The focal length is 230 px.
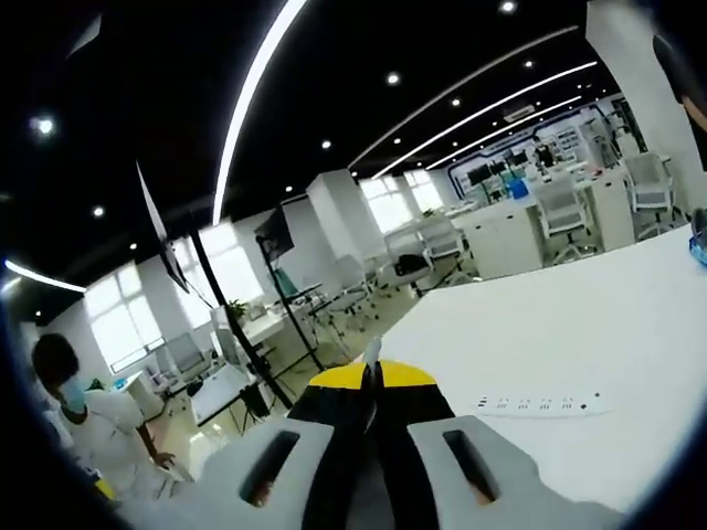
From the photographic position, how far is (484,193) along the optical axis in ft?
16.192

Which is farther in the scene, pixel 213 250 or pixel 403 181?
pixel 403 181

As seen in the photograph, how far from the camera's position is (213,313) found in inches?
28.88

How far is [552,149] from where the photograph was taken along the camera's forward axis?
3.675 metres

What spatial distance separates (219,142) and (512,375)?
11.033 feet

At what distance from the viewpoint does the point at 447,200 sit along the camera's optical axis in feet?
17.686

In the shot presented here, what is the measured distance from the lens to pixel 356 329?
3.157m

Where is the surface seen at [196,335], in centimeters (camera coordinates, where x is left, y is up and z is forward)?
(319.6, -145.4, 339.1)

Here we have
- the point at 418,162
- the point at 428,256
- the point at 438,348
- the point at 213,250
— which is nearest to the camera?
the point at 438,348

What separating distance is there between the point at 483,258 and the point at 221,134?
11.526ft

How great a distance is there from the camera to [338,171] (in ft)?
15.370

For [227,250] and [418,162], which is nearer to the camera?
[227,250]

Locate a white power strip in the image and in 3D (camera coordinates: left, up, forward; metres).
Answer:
(540, 404), at (-0.297, -0.248, 0.251)

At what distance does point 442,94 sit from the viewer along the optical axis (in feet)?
9.484

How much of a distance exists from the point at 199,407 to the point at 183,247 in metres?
4.359

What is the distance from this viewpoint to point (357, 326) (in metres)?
3.278

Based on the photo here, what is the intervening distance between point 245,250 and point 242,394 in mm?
4377

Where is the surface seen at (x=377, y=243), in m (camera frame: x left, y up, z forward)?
(-0.243, 0.301, 4.747)
